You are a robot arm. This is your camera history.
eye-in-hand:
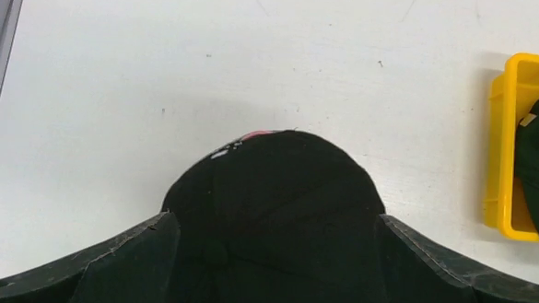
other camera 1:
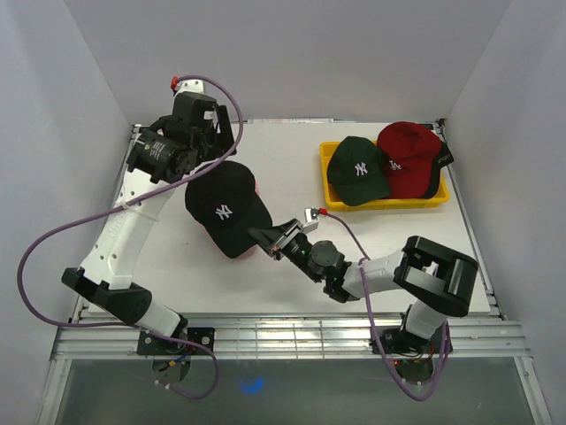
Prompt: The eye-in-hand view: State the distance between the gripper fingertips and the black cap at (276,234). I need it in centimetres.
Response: 12.2

